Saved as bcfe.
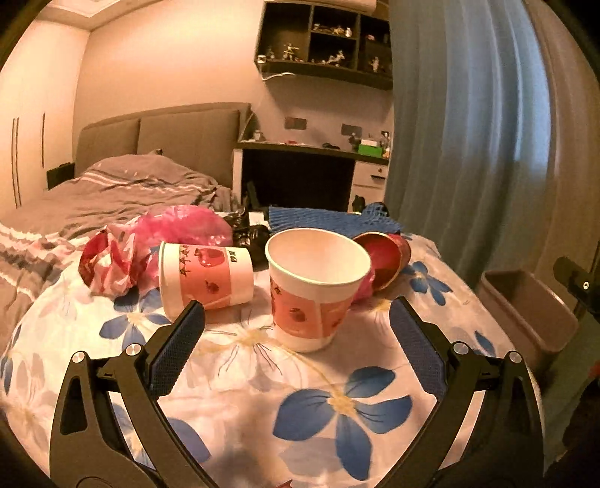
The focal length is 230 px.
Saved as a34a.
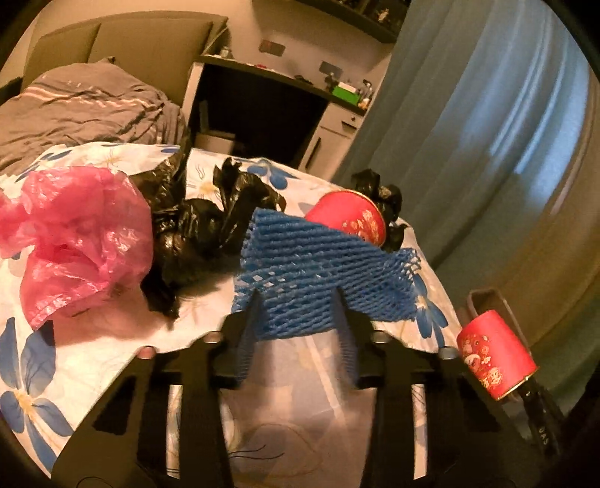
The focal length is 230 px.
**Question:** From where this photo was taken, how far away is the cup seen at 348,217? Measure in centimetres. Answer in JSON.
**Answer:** {"value_cm": 19.3}

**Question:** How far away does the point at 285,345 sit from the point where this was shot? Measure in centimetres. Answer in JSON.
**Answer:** {"value_cm": 13.7}

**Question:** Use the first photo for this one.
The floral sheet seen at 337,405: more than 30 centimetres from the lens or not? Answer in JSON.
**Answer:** {"value": false}

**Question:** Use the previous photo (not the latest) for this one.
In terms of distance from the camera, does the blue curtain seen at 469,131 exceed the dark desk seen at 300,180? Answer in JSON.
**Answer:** {"value": false}

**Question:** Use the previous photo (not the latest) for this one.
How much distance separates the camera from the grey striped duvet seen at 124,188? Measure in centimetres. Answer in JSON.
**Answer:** {"value_cm": 109.4}

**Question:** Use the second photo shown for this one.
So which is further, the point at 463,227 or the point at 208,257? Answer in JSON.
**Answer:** {"value": "point at 463,227"}

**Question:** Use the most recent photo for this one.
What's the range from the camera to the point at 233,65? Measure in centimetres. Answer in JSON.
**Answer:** {"value_cm": 83.6}

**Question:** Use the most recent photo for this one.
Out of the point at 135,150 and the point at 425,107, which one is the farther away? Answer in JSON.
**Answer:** {"value": "point at 425,107"}

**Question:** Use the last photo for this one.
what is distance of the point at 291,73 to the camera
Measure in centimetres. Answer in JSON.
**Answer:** {"value_cm": 131.5}

